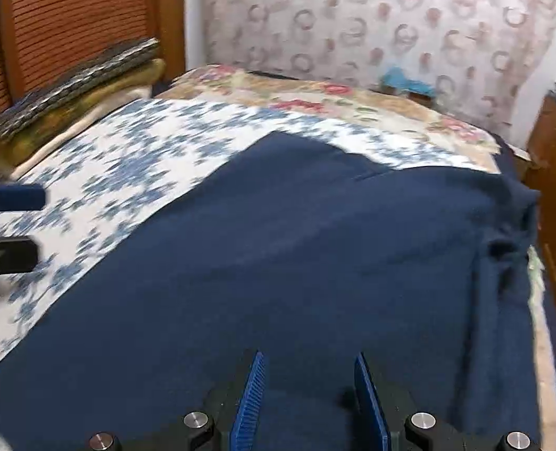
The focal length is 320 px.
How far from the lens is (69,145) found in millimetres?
335

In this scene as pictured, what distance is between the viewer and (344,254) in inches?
7.05

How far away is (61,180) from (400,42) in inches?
75.42

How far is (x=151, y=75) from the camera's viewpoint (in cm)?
43.6

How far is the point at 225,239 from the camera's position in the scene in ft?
0.643

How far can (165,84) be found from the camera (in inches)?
49.52

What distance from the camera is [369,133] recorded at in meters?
0.364

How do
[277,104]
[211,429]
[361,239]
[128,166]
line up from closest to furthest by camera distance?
1. [211,429]
2. [361,239]
3. [128,166]
4. [277,104]

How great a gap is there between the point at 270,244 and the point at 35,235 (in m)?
0.203

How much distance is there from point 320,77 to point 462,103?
34.55 inches

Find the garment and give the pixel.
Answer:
(259, 261)

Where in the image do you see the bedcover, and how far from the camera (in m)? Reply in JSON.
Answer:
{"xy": [112, 172], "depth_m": 0.282}

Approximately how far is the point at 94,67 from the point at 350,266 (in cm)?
41.6

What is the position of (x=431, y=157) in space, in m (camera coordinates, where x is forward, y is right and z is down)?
(0.337, 0.170, -0.083)

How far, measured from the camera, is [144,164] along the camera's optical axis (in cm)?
29.2

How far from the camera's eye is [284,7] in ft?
5.580

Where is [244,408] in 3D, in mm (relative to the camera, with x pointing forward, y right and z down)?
(77, -10, 48)

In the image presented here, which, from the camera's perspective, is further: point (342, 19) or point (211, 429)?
point (342, 19)

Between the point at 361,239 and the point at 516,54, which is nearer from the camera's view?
the point at 361,239
